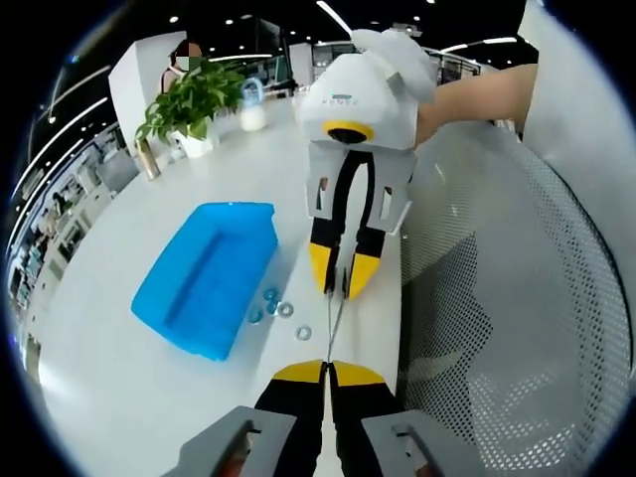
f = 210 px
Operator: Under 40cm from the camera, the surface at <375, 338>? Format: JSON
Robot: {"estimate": true}
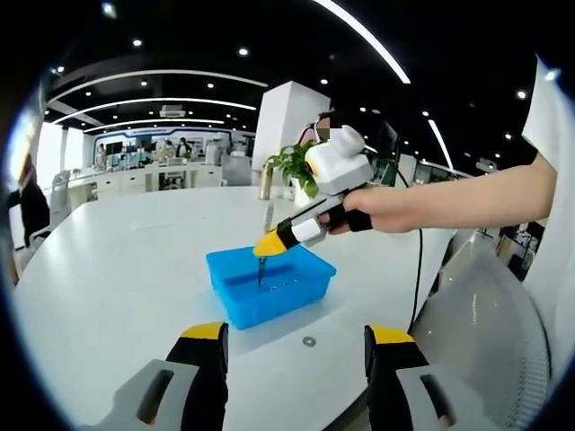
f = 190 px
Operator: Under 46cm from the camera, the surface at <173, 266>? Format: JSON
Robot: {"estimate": true}
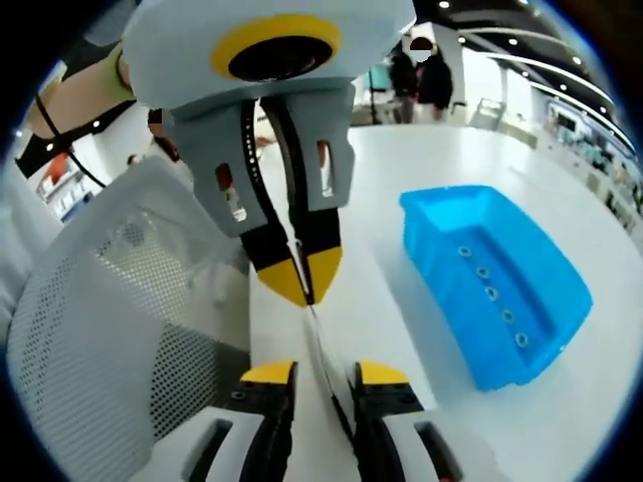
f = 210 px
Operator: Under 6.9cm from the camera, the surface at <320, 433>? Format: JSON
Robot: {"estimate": false}
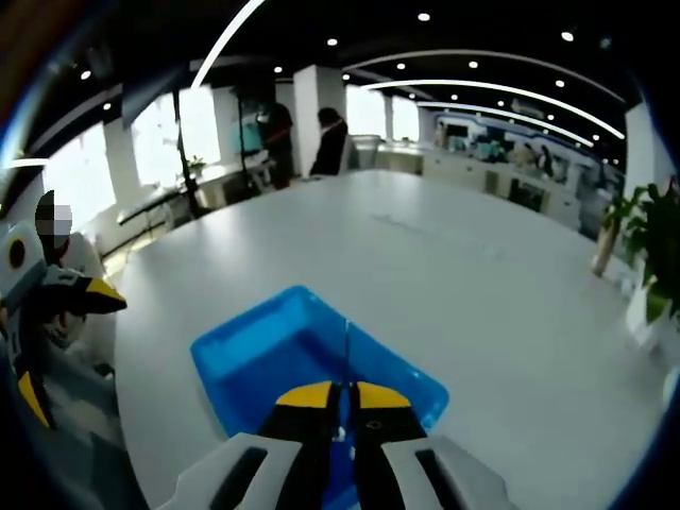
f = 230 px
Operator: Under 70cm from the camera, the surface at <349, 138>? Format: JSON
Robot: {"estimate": false}
